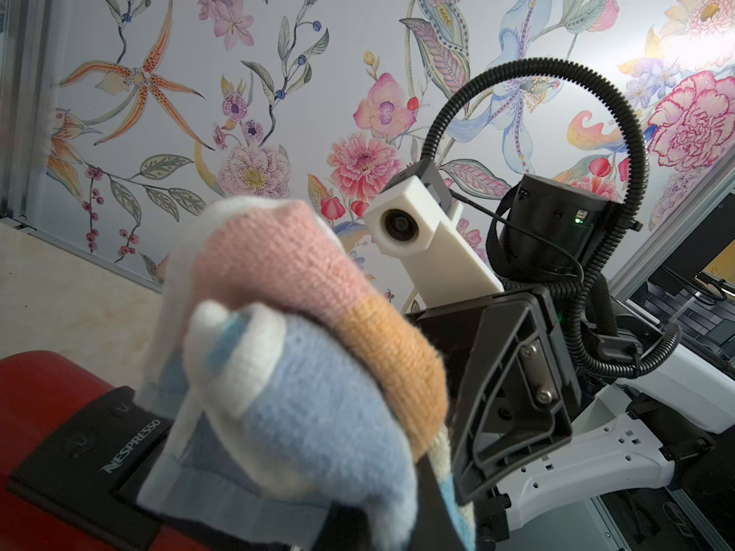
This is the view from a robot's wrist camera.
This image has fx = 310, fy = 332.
How far away from the viewer does the spot at pixel [57, 358] sit?
A. 20 in
B. 5 in
C. 13 in
D. 8 in

D

I want to know how far the spot at pixel [117, 392] is from the camera.
A. 8 in
B. 13 in

A

Is it the spot at pixel [518, 509] or the spot at pixel [682, 349] that's farther from the camera?
A. the spot at pixel [682, 349]
B. the spot at pixel [518, 509]

B

